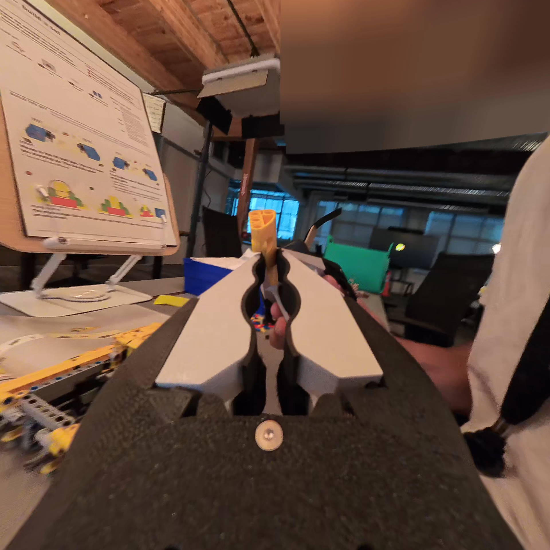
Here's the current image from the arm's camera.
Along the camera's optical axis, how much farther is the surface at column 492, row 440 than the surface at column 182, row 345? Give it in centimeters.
Just about 13.0 centimeters.
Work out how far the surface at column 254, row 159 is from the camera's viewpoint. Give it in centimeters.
Approximately 469.5 centimeters.
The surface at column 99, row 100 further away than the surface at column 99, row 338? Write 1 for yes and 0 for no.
1
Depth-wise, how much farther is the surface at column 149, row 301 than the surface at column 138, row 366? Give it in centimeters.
That's about 49.7 centimeters.
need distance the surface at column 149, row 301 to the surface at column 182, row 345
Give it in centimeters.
Estimated: 56.4 centimeters.
